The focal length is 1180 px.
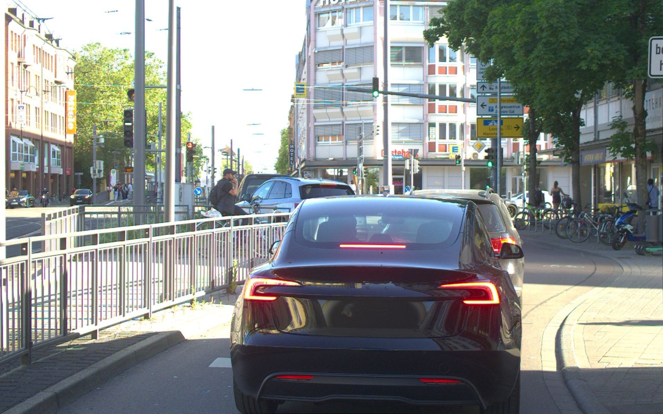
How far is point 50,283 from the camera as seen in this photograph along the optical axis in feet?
30.2

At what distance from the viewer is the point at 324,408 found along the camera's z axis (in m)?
6.90

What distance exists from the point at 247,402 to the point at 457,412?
146cm

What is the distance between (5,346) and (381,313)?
2923mm

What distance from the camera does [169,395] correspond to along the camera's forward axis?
28.1ft

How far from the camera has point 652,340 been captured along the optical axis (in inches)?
459

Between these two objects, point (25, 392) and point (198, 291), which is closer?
point (25, 392)

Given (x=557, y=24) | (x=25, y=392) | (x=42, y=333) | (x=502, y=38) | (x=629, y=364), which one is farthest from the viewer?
(x=502, y=38)

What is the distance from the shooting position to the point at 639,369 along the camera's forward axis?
9821 mm

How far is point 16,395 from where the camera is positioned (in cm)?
777

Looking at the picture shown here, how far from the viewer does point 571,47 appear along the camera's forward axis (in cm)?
2773

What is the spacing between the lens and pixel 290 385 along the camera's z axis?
22.7 feet

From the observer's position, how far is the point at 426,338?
6.79m

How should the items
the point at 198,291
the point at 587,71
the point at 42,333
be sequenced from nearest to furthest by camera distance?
the point at 42,333 < the point at 198,291 < the point at 587,71

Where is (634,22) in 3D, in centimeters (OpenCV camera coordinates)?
(729, -427, 2823)

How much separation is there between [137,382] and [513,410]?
10.2 ft

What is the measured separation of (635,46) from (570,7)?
196 cm

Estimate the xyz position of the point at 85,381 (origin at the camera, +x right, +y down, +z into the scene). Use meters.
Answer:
(-1.74, 1.26, 8.44)

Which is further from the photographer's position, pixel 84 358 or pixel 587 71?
pixel 587 71

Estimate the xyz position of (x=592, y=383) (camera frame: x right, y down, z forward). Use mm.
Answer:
(2027, 1384, 9124)

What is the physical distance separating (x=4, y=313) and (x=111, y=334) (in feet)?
8.72

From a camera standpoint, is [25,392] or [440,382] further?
[25,392]

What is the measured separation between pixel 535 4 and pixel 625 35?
404cm
